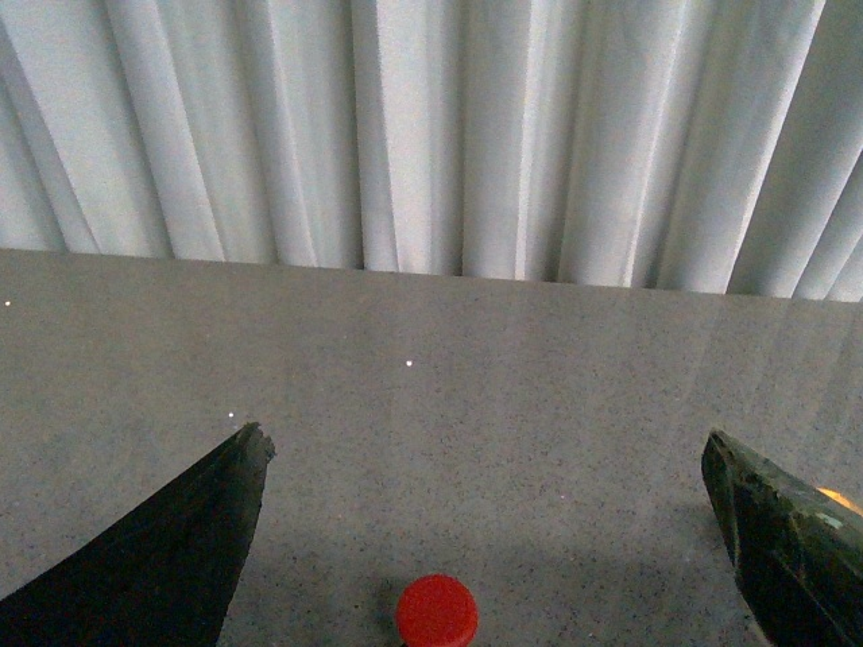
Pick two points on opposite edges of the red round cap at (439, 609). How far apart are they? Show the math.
Actual size ≈ 3.8 cm
Edges: (395, 609), (478, 609)
Apparent size = 478 - 395 = 83 px
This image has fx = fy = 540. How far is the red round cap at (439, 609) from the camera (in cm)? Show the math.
Distance = focal length * actual size / apparent size = 540 * 3.8 / 83 = 24.7 cm
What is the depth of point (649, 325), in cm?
62.2
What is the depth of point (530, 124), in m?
0.612
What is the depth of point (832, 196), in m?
0.597
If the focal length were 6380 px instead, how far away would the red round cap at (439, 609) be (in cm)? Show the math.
Distance = focal length * actual size / apparent size = 6380 * 3.8 / 83 = 292.1 cm
